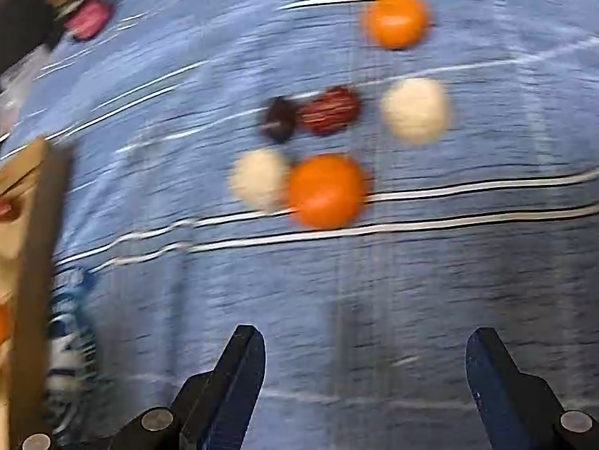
1. quick one: does the pale ball move right or left to get to the dark date located at (280,119)?
Left
2. With the gripper camera view in mind, would the pale ball be narrower than 6.9 centimeters? (yes/no)
Yes
